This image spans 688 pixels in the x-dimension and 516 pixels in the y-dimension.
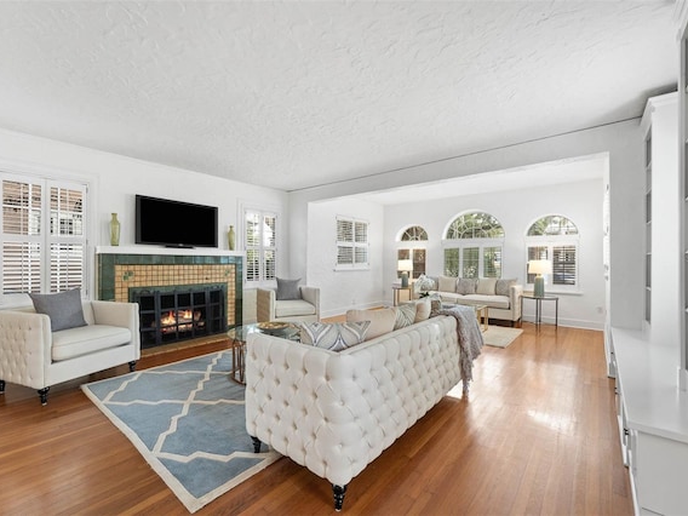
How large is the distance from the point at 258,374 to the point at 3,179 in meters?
3.86

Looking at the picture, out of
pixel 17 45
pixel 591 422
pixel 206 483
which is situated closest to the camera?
pixel 206 483

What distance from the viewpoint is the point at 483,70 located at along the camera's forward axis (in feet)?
8.07

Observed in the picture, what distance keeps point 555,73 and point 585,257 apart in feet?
15.3

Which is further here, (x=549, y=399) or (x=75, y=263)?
(x=75, y=263)

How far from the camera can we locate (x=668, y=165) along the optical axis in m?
2.75

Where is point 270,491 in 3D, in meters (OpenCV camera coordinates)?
(-0.39, 1.24, 1.77)

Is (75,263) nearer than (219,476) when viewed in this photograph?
No

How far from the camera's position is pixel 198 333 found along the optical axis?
195 inches

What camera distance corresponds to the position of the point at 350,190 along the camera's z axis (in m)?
5.71

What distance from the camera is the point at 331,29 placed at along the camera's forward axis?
201 cm

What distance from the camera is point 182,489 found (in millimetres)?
1750

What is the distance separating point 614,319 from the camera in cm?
335

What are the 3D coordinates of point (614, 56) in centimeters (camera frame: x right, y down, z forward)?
(185, -138, 230)

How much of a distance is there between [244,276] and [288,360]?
4245 mm

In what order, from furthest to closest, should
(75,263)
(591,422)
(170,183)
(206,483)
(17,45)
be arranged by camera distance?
1. (170,183)
2. (75,263)
3. (591,422)
4. (17,45)
5. (206,483)

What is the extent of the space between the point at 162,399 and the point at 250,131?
2.74m

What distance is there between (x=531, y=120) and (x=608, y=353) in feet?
8.51

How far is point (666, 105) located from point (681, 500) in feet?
9.48

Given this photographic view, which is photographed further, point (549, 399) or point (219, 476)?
point (549, 399)

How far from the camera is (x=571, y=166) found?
5133mm

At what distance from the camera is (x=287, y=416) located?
185 cm

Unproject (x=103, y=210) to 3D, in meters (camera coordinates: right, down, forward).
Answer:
(-3.13, -0.62, 4.32)
